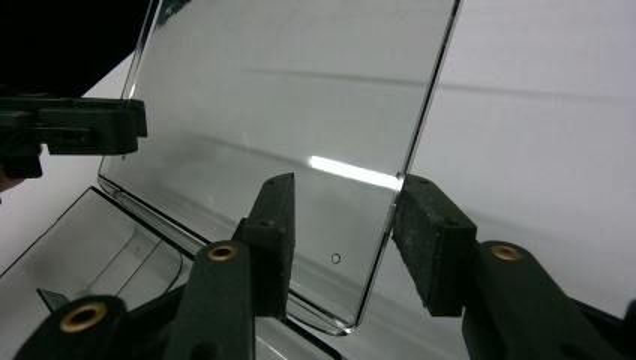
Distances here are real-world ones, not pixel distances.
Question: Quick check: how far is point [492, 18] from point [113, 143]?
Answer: 24.8 centimetres

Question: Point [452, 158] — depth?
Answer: 16.7 centimetres

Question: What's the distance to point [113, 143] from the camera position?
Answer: 16.2 centimetres

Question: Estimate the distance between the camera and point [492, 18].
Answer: 22.2 centimetres

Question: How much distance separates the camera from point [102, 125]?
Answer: 15.8 centimetres

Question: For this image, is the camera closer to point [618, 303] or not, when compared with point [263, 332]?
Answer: yes

